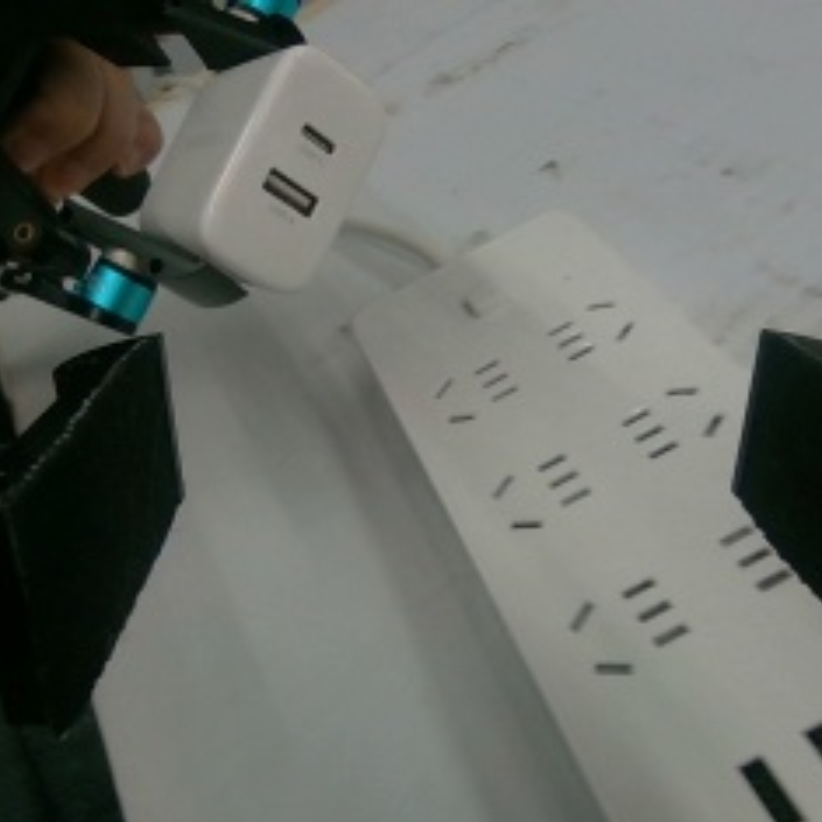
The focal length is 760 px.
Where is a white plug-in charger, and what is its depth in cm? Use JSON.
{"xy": [271, 148], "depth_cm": 15.2}
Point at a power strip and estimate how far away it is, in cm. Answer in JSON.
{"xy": [564, 397], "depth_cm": 21.4}
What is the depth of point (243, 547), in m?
0.26
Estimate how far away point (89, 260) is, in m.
0.17
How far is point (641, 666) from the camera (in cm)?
16.1
